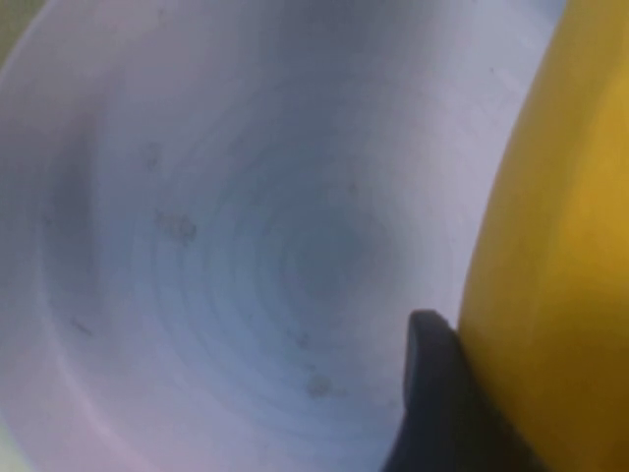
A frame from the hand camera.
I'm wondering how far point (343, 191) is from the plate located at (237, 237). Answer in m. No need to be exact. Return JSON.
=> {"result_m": 0.03}
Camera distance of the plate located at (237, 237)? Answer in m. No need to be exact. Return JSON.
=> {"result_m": 0.17}
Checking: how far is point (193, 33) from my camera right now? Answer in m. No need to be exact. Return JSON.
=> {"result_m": 0.16}
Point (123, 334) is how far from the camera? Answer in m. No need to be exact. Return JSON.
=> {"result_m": 0.18}
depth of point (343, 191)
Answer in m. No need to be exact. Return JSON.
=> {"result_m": 0.17}
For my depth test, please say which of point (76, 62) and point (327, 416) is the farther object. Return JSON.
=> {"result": "point (327, 416)"}
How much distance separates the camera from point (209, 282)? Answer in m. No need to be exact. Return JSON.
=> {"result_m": 0.18}
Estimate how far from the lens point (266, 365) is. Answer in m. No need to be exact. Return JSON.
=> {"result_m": 0.18}
